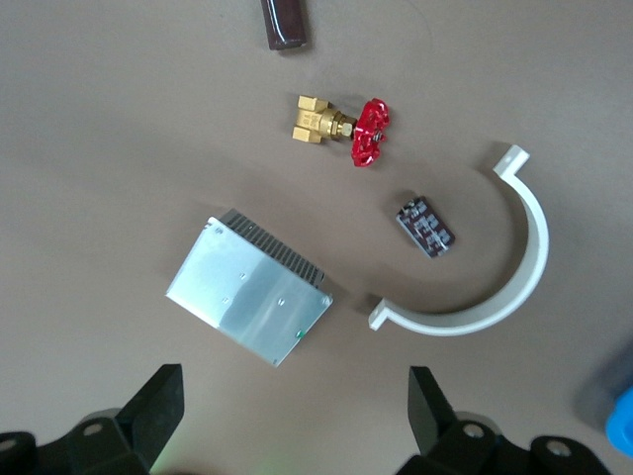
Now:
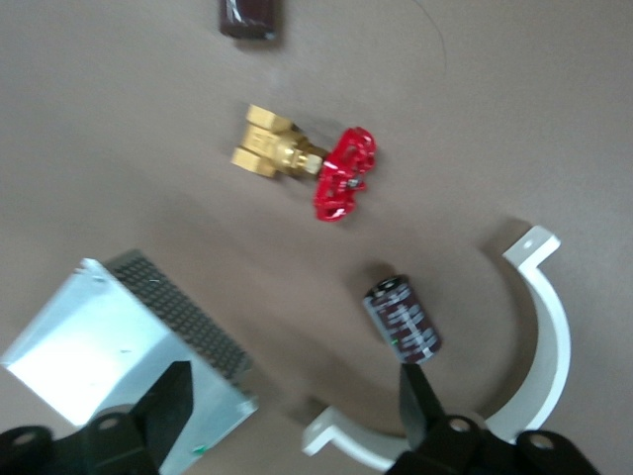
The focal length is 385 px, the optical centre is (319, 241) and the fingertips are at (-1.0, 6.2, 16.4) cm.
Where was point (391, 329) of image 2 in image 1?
[418, 233]
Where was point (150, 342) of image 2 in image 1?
[258, 267]
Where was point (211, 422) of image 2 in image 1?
[305, 314]
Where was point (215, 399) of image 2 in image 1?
[305, 298]
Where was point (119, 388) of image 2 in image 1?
[241, 299]
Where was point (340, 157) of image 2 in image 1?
[365, 122]
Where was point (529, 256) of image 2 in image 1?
[507, 168]
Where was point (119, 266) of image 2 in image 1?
[228, 221]
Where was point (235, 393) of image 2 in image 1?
[318, 292]
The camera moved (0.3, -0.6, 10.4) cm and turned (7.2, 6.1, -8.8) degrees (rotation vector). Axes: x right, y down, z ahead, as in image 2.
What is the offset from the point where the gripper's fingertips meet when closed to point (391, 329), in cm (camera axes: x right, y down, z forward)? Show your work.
Match in image 1: (418, 233)
Lens distortion: small
Without the rotation = (418, 233) rotated by (-7.2, -6.1, 8.8) degrees = (372, 293)
Disparity in y = 293 − 329 = -36 px
Pixels from centre = 293 − 241 = 52 px
Depth = (focal length × move down − pixels from centre × move ahead) / disparity = (385 × (-0.6) − 52 × 10.4) / (-36) = (-231 − 540.8) / (-36) = -771.8 / (-36) = 21.4 cm
Right of the camera = (x − centre x) × depth / focal length = (391 − 319) × 21.4 / 385 = 4.0 cm
Down from the camera = (y − centre y) × depth / focal length = (329 − 241) × 21.4 / 385 = 4.9 cm
From the fingertips = (right, down, depth) − fingertips = (4.0, 4.9, 21.4) − (-1.0, 6.2, 16.4) = (5.0, -1.3, 5.0) cm
Between the fingers? no
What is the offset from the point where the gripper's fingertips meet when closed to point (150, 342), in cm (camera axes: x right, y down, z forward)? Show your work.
Match in image 1: (258, 267)
Lens distortion: small
Without the rotation = (258, 267) rotated by (-7.2, -6.1, 8.8) degrees = (207, 304)
Disparity in x = 207 − 150 = 57 px
Pixels from centre = 207 − 319 = -112 px
Depth = (focal length × move right − pixels from centre × move ahead) / disparity = (385 × 0.3 − (-112) × 10.4) / 57 = (115.5 − (-1164.8)) / 57 = 1280.3 / 57 = 22.5 cm
Right of the camera ≈ -10.0 cm
Down from the camera ≈ 6.0 cm
From the fingertips = (right, down, depth) − fingertips = (-10.0, 6.0, 22.5) − (-1.0, 6.2, 16.4) = (-9.0, -0.2, 6.1) cm
Between the fingers? no
